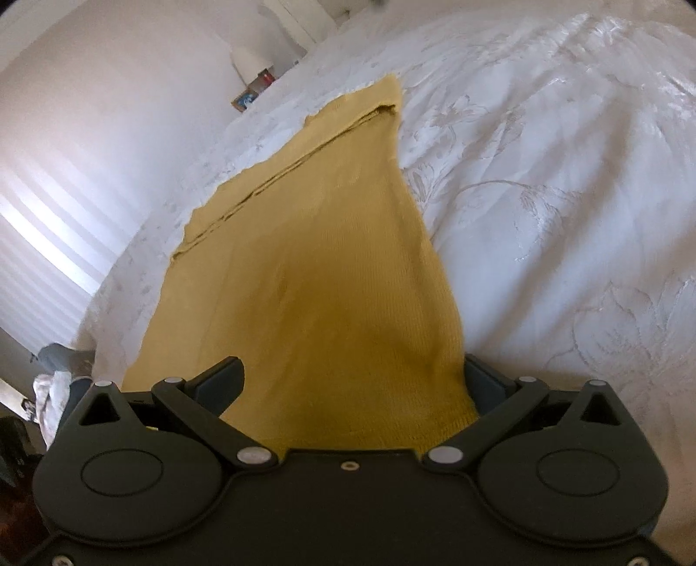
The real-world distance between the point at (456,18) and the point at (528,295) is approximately 602 millimetres.
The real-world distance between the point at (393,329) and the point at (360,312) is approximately 25 millimetres.
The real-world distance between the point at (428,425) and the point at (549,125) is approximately 185 millimetres.
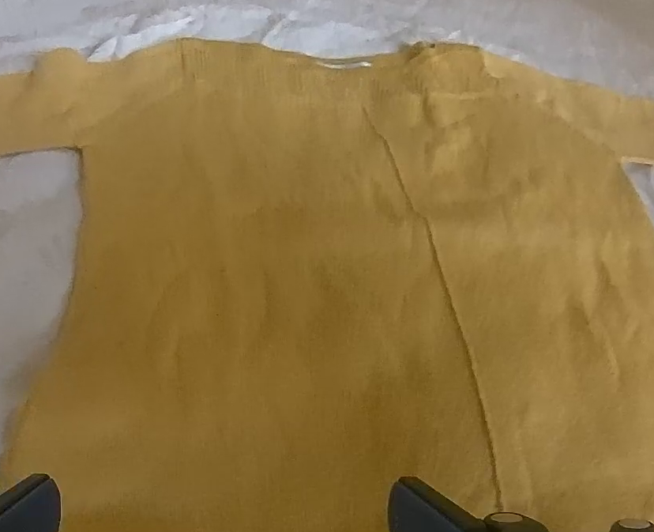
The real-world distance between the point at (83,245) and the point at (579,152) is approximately 358 millimetres.
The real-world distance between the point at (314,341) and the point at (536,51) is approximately 459 millimetres.
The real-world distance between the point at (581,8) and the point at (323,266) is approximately 658 millimetres.
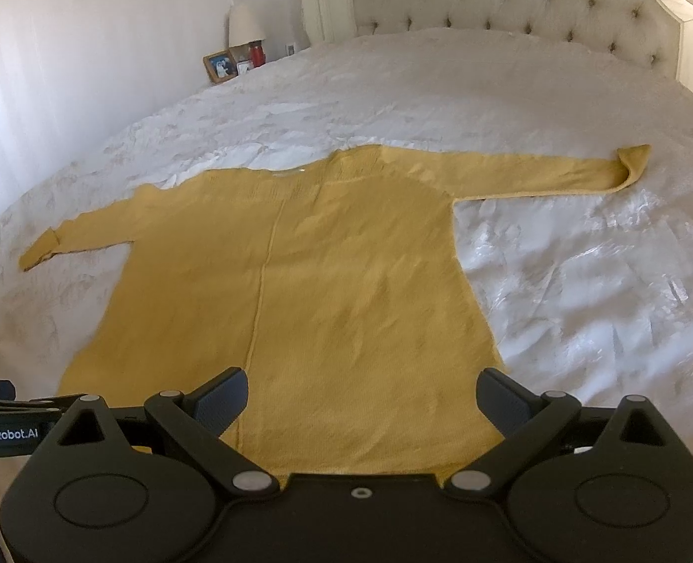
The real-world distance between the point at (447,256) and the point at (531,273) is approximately 78 millimetres.
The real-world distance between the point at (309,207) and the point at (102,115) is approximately 1486 millimetres.
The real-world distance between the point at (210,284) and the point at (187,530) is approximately 320 millimetres.
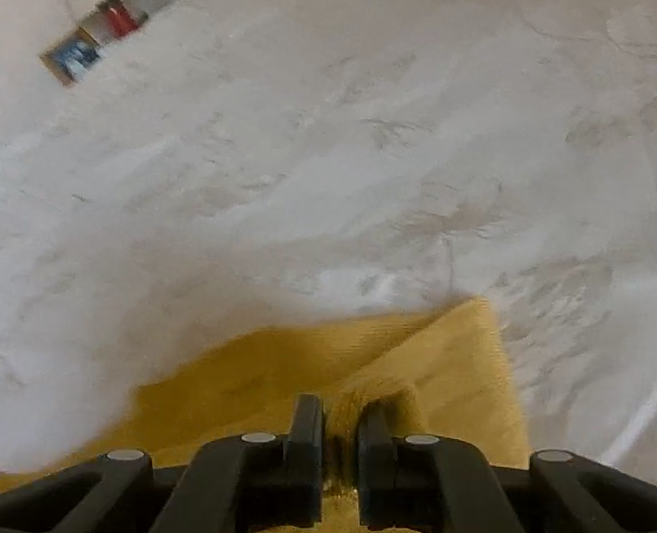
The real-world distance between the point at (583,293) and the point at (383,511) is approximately 113 millimetres.
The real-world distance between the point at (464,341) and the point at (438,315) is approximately 19 millimetres.
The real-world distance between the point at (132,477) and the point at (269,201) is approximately 245 millimetres.
